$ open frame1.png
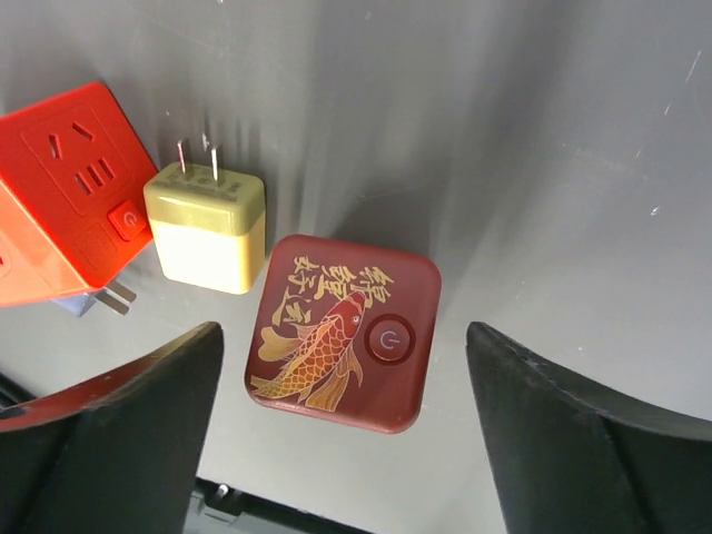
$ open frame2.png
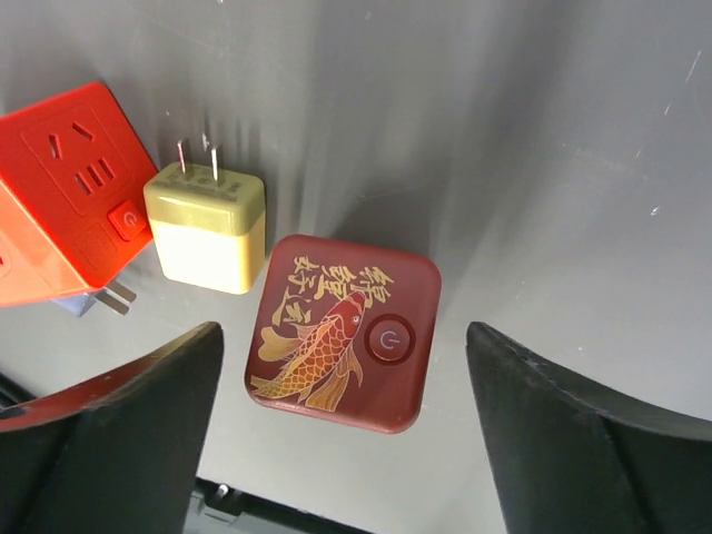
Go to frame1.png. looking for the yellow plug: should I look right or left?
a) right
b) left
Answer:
b
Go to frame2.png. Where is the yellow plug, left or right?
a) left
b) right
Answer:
a
